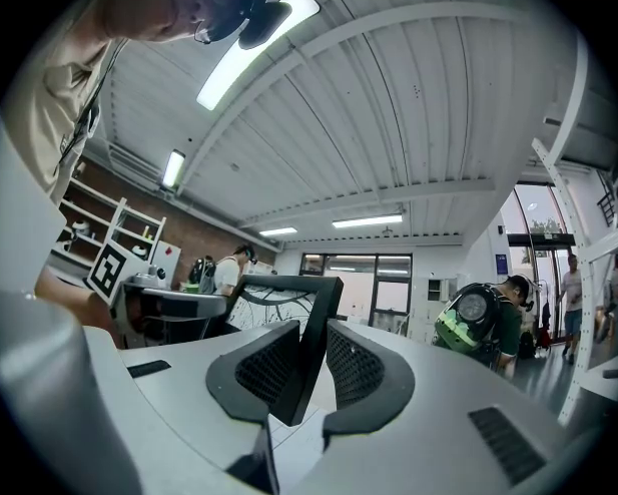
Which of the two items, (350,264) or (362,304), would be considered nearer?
(362,304)

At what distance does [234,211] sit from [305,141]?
10.279 feet

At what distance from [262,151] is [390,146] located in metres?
1.676

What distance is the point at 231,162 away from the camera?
2.188 meters

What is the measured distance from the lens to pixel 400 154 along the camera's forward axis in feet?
4.856

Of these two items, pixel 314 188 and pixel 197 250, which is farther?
pixel 197 250

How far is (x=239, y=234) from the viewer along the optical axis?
4.558m

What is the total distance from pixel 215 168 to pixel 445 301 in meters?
5.008

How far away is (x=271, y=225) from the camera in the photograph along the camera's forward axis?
438.4cm

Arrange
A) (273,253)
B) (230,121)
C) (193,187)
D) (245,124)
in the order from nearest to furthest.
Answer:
(230,121) → (245,124) → (193,187) → (273,253)

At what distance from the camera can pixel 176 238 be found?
3.324 meters

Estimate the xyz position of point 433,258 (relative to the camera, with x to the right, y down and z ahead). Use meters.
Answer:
(2.967, 0.252, 2.998)

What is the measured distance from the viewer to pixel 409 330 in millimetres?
2509

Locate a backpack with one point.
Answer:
[472, 310]

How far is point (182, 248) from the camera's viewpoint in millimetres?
3431

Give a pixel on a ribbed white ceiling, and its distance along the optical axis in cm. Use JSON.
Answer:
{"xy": [406, 124], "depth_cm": 111.1}

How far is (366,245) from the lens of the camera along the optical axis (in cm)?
417.2

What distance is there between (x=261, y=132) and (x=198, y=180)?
7.060 ft

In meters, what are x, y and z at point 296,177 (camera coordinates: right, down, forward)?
(-0.198, -1.137, 2.335)
